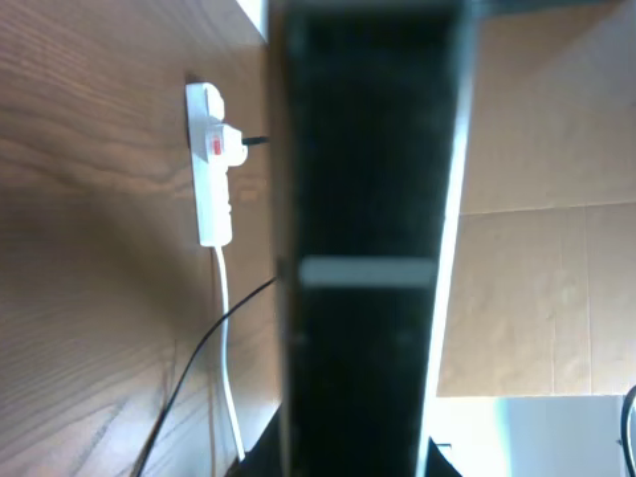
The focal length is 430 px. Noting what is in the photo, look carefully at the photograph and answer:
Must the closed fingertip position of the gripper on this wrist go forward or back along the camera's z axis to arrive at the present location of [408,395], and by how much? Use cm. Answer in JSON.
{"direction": "back", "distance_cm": 4.4}

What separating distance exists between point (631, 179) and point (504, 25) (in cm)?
41.0

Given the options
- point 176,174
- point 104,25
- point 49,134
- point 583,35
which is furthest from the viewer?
point 583,35

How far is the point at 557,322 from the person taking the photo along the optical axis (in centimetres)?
87.2

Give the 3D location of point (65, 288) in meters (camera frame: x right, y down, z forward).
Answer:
(-0.186, 0.037, 0.331)

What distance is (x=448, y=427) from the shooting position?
2969 mm

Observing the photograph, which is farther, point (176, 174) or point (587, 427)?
point (587, 427)

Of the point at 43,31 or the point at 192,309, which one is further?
the point at 192,309

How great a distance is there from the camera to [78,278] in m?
0.345

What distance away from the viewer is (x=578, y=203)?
2.806 feet

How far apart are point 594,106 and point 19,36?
94.3 centimetres

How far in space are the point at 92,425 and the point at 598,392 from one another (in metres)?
0.932

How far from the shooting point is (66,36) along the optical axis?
34.8 cm

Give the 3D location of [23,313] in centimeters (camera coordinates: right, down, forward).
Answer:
(-19.2, 4.9, 29.4)

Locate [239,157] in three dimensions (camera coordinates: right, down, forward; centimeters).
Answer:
(-9.9, -10.4, 55.9)

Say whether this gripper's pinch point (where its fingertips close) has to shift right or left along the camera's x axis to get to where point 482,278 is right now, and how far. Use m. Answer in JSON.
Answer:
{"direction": "right", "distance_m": 0.350}

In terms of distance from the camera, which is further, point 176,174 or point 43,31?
point 176,174

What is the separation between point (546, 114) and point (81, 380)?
2.986ft

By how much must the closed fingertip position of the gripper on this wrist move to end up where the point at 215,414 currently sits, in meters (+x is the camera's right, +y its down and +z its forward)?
(-0.139, 0.196, 0.478)

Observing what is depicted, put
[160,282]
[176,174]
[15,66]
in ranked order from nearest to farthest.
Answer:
[15,66] < [160,282] < [176,174]

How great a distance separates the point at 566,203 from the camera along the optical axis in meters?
0.860

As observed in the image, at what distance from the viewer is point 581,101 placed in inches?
33.10

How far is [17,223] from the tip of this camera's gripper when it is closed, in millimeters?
286

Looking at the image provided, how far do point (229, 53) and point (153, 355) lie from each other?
19.87 inches

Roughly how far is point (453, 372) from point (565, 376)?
23.1 centimetres

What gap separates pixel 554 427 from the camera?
9.466 ft

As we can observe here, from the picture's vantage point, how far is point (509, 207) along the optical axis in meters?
0.885
